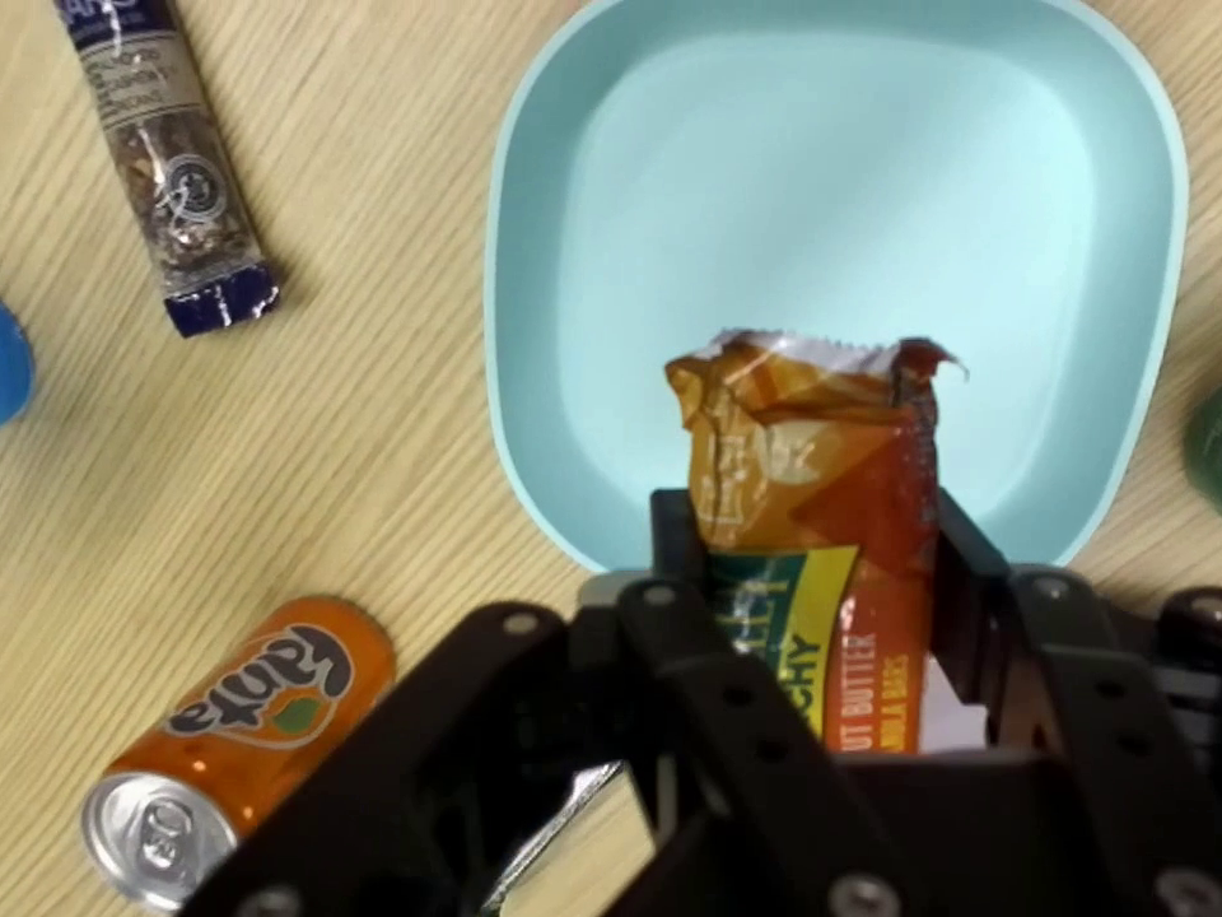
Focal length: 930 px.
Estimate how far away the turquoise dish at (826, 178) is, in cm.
25.8
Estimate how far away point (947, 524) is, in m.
0.15
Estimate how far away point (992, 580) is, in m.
0.13
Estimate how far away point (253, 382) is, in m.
0.34
